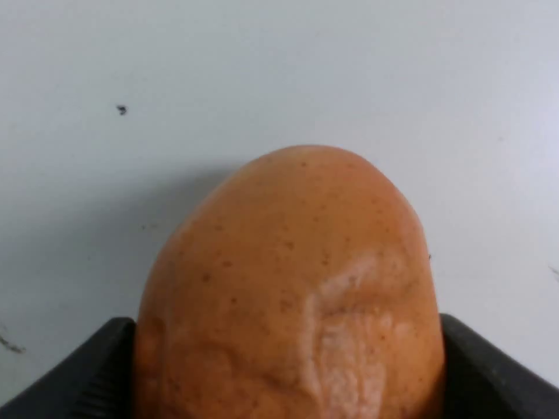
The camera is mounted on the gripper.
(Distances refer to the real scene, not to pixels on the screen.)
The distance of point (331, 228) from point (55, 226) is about 95 mm.
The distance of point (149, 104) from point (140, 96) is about 3 mm.
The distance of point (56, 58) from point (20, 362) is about 88 mm.
